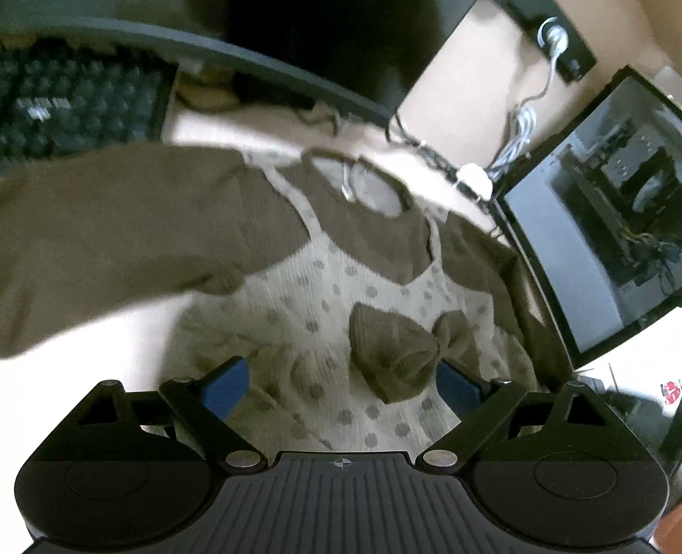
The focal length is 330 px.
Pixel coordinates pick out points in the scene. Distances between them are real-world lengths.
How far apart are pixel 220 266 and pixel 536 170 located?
0.529 m

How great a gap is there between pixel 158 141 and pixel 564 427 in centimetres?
27.5

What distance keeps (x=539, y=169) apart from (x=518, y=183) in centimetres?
5.0

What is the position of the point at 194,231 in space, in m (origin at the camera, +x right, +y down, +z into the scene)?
(-0.092, -0.029, 0.198)

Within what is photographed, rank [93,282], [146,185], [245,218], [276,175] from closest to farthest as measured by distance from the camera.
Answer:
[93,282] < [146,185] < [245,218] < [276,175]

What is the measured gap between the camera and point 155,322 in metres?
0.172

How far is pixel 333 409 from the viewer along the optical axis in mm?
185

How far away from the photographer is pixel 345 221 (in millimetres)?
278

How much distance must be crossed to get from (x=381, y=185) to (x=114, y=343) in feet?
0.952

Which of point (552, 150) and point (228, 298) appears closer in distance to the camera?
point (228, 298)

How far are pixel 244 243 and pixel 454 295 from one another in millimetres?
186

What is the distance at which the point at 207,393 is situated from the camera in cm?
9.5

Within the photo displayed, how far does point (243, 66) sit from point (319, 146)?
0.168 metres

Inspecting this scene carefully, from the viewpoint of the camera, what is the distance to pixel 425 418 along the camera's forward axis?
0.693ft

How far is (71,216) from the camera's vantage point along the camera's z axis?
0.149 metres

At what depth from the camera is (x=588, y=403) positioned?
2.76 inches

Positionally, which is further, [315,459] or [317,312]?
[317,312]

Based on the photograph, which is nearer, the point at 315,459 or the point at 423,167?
the point at 315,459

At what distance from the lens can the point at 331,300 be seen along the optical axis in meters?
0.223

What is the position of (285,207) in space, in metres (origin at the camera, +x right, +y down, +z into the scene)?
(-0.042, -0.053, 0.252)

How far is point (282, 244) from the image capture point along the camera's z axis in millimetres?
229

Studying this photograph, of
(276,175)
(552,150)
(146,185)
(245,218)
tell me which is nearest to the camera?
(146,185)

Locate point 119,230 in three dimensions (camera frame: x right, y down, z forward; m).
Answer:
(-0.131, -0.028, 0.168)
